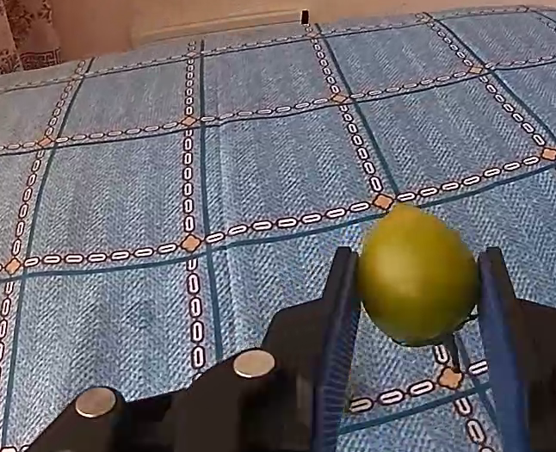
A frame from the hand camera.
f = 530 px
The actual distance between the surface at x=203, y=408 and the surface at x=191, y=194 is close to 29.4 centimeters.
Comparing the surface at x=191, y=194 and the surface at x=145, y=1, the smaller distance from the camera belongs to the surface at x=191, y=194.
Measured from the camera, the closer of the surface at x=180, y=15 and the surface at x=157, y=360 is the surface at x=157, y=360.
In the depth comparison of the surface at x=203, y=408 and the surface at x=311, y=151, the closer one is the surface at x=203, y=408.
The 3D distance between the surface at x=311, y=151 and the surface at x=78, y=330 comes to 20.5 centimeters.
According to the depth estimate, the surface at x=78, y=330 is 29.1 centimeters from the camera.
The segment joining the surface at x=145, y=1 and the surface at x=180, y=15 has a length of 9.1 centimeters.
